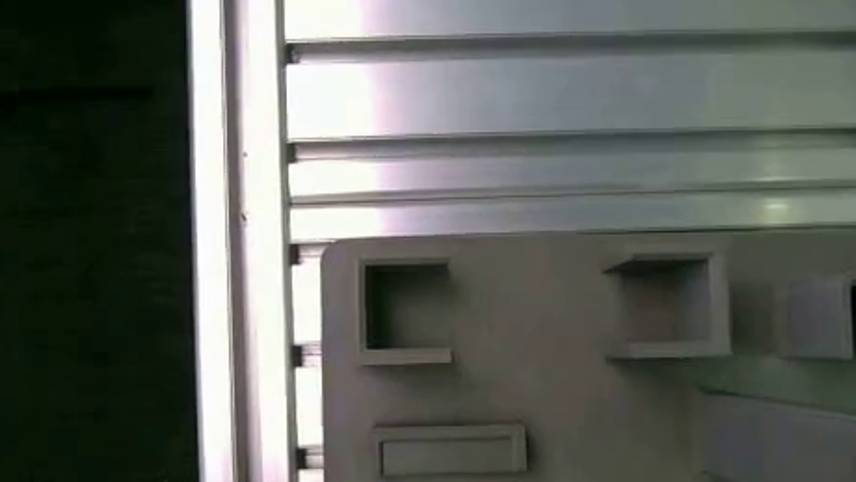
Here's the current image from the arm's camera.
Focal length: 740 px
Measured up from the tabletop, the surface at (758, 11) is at 0.0 centimetres.
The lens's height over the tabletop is 28.6 centimetres.
